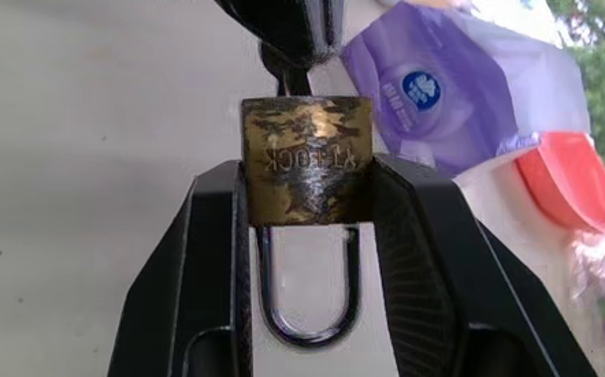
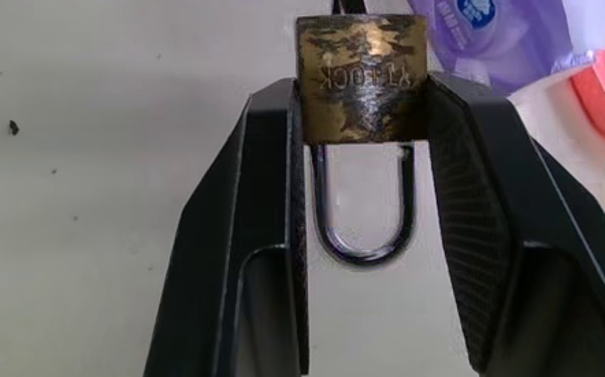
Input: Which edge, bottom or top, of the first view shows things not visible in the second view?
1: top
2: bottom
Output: 1: top
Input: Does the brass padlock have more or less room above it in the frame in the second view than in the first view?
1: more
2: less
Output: 2: less
